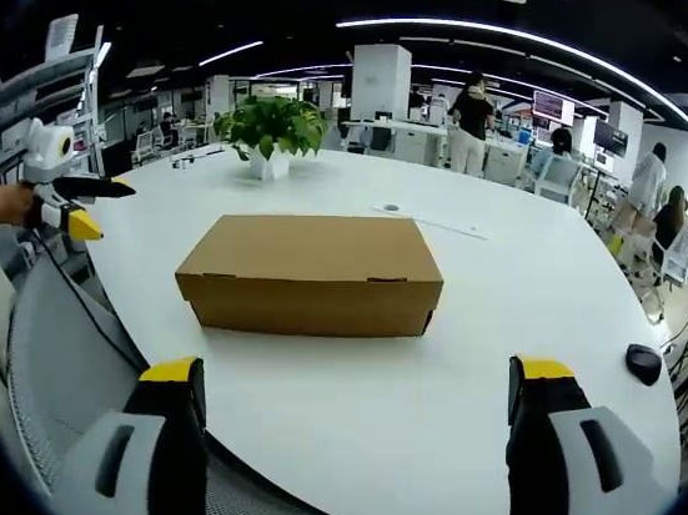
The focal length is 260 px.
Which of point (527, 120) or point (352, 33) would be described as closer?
point (352, 33)

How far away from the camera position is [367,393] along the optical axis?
0.24 meters

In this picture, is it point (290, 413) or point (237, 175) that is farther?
point (237, 175)

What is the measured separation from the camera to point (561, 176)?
1.73m

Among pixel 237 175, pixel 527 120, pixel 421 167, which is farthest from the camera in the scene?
pixel 527 120

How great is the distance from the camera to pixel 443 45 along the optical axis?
378.9 centimetres

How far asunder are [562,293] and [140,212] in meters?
1.10

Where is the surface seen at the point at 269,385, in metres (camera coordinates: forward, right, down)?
(0.248, -0.080, 0.137)

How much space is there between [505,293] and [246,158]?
0.93 metres

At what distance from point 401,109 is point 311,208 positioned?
18.078ft

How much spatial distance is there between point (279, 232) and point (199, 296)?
0.430ft

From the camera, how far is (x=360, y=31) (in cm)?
376.9

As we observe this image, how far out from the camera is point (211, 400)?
223mm

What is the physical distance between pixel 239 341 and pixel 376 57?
601.8 centimetres

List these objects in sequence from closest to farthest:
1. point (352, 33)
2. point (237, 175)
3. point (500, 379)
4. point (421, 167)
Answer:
point (500, 379) < point (237, 175) < point (421, 167) < point (352, 33)

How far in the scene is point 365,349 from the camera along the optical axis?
0.29 metres

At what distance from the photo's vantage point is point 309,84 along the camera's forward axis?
5521 mm

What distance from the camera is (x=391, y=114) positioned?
4684 millimetres

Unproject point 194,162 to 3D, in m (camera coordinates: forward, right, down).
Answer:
(1.174, -0.806, -0.494)

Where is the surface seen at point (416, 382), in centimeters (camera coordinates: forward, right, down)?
(25.4, 7.6, 13.6)

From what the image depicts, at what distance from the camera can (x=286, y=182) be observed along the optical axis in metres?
0.81

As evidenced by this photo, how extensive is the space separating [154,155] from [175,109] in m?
2.14

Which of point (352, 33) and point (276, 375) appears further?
point (352, 33)
